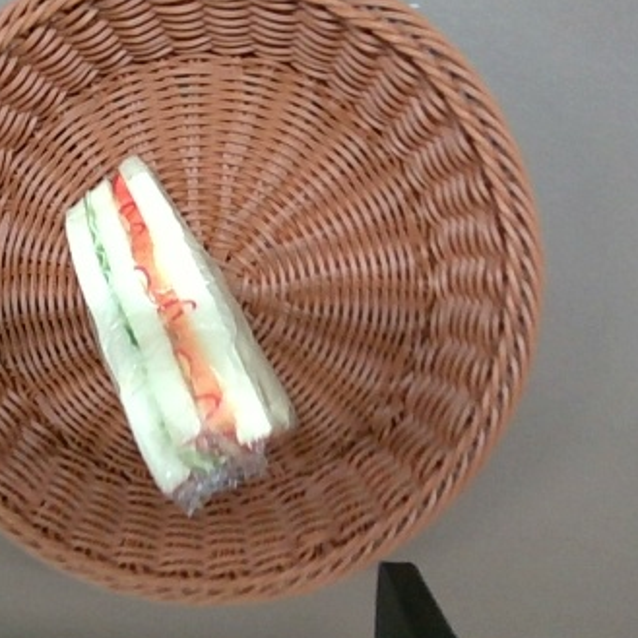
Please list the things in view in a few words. Wrapped sandwich, woven basket, grey surface, dark object at the edge
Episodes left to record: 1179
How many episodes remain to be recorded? 1179 episodes
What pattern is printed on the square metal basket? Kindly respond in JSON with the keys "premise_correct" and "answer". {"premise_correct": false, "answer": "The basket is not square or metal; it is round, with a brown woven wicker appearance and no printed pattern."}
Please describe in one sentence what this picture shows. A plastic-wrapped sandwich lies in a round brown wicker basket on a plain grey surface, with a dark object visible at the bottom edge.
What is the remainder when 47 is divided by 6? The remainder is 5.
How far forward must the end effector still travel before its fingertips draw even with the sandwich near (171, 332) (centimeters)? 13.7
